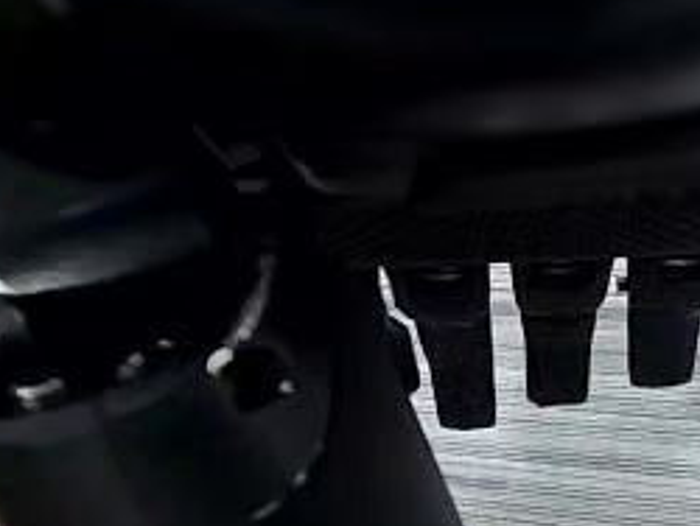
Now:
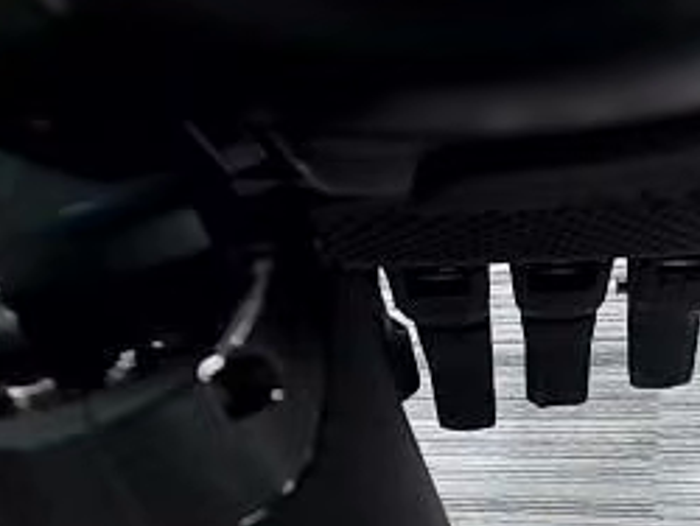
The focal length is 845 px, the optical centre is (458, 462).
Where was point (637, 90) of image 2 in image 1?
on the gripper
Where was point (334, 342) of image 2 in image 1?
on the gripper
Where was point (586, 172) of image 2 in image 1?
on the gripper
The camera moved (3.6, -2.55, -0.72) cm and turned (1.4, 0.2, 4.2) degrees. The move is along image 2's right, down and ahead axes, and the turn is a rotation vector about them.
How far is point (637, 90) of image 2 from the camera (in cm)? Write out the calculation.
Match in image 1: it moves with the camera, so can't triangulate
Depth ≈ 4.6 cm
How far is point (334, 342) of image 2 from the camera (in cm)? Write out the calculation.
Match in image 1: it moves with the camera, so can't triangulate
Depth ≈ 6.1 cm
